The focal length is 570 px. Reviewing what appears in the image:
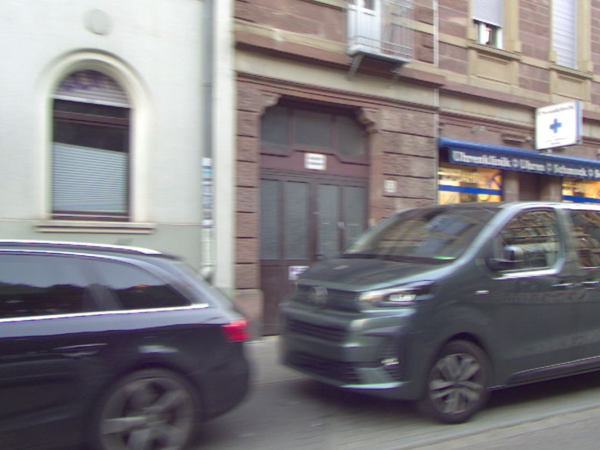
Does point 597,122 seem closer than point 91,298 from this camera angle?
No

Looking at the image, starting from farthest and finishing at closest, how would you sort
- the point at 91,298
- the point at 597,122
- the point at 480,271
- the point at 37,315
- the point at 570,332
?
the point at 597,122
the point at 570,332
the point at 480,271
the point at 91,298
the point at 37,315

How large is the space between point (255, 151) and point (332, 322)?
170 inches

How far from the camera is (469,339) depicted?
16.7 feet

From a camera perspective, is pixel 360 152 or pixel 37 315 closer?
pixel 37 315

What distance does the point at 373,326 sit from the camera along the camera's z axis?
4.51 meters

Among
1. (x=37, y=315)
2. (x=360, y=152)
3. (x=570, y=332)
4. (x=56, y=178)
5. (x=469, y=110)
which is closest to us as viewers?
(x=37, y=315)

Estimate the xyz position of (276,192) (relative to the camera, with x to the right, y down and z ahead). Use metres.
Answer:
(-0.38, -0.47, 8.71)

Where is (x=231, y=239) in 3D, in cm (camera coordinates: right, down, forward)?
(-97, 19, 800)

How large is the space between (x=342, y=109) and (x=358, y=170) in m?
1.01

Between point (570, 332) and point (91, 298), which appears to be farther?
point (570, 332)

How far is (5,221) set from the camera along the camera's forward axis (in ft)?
21.1

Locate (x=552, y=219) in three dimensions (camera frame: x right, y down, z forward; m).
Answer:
(2.42, -0.04, 5.70)

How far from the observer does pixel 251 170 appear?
818 cm

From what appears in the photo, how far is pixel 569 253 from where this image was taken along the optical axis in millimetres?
5692

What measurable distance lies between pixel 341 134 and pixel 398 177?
136 cm

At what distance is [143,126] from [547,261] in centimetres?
507

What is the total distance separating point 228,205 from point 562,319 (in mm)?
4375

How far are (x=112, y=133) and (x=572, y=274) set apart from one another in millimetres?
7309

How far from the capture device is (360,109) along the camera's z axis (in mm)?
9507

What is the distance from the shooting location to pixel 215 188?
784 centimetres

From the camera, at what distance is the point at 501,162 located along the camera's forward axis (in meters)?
11.3

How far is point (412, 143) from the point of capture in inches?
391
